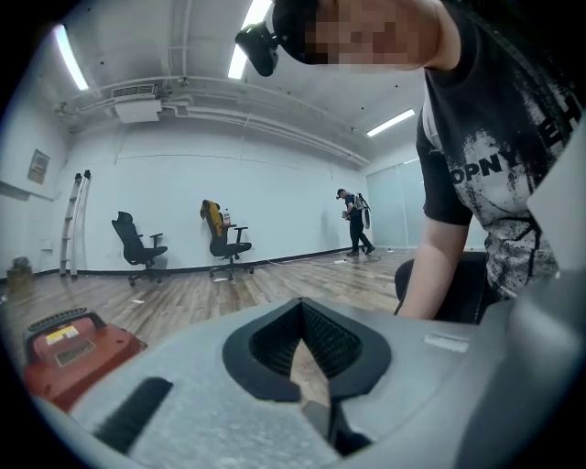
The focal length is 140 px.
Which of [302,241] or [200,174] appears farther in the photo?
[302,241]

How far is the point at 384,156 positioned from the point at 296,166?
2.889 metres

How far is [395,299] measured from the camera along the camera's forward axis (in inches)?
35.65

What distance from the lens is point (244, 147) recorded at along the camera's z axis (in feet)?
8.660

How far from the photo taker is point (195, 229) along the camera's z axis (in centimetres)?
214.5

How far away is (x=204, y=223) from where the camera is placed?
223.1cm

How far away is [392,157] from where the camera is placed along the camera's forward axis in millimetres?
3376

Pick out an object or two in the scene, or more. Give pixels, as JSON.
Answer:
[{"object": "distant person", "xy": [356, 220]}]

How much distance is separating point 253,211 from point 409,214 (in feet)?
12.977

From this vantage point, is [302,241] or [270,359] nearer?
[270,359]

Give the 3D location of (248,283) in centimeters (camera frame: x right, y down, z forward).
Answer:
(-59.7, 63.0, 162.0)

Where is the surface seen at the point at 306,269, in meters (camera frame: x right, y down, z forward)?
(0.155, 0.589, 2.169)

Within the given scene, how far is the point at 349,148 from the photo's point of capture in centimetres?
382.4

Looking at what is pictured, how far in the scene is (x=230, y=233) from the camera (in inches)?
93.72

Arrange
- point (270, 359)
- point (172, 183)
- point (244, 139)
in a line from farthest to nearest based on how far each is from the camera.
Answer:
point (244, 139)
point (172, 183)
point (270, 359)

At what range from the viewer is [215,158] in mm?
2360

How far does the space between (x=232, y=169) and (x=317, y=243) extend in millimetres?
2541

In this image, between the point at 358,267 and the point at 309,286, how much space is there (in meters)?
0.972
